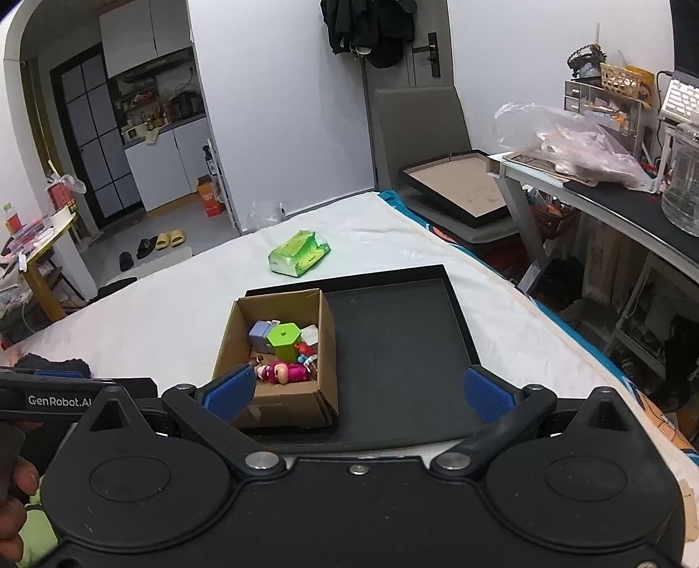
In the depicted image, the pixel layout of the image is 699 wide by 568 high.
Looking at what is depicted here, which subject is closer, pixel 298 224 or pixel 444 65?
pixel 298 224

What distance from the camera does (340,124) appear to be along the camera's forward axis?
1.663m

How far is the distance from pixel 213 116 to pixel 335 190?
0.833 metres

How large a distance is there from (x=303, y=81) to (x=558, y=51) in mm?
1256

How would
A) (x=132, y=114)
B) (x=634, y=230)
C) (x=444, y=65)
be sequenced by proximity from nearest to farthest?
1. (x=634, y=230)
2. (x=444, y=65)
3. (x=132, y=114)

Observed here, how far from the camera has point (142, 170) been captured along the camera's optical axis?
83.23 inches

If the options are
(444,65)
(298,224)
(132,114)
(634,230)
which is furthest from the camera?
(132,114)

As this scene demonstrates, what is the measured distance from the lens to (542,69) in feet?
2.223

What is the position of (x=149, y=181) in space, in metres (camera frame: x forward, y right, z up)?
(2.197, -1.732, 0.878)

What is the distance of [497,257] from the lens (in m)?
0.836

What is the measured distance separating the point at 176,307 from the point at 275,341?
359mm

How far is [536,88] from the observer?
74.1 centimetres

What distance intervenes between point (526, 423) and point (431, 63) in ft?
4.612

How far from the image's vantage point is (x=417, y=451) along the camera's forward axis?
370 millimetres

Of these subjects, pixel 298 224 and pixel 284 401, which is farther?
pixel 298 224

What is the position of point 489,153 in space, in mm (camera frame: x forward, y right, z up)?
(1068, 485, 496)

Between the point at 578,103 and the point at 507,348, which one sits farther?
the point at 578,103

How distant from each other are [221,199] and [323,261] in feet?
5.476

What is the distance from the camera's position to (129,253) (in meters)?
1.804

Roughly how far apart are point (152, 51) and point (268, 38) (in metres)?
1.468

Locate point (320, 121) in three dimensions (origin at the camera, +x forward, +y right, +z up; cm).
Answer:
(160.0, -20.6, 89.9)

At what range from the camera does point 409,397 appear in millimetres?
435

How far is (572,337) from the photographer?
1.493ft
